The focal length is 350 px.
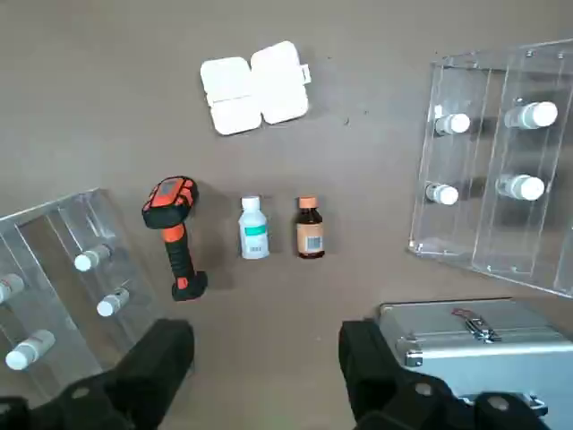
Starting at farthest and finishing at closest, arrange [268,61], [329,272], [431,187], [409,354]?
[329,272]
[431,187]
[268,61]
[409,354]

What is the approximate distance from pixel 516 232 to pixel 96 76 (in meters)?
0.74

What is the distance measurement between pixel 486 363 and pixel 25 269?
68.5 cm

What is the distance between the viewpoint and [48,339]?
524 mm

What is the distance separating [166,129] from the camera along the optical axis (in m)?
0.56

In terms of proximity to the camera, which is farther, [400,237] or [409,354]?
[400,237]

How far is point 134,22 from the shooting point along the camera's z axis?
52.7cm

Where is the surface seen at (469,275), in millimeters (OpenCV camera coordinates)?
(317, 100, 606)

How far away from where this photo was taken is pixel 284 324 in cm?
63.1

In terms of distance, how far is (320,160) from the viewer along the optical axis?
0.57 metres

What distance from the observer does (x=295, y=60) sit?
502 mm

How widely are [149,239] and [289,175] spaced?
268 mm

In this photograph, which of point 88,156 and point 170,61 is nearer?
point 170,61

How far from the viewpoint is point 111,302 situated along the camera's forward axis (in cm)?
57.5

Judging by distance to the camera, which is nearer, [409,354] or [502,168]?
[409,354]

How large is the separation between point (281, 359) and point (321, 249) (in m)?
0.24

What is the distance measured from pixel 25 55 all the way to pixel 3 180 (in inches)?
8.27

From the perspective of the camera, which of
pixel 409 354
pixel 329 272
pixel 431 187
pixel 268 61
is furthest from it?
pixel 329 272

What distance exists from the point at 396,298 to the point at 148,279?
44.4cm

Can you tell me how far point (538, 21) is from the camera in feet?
1.72

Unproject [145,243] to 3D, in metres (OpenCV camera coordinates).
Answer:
(-0.252, 0.043, 0.604)

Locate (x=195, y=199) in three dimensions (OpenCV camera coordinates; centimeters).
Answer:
(-15.6, -3.2, 57.6)

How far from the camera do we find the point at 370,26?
0.53 meters
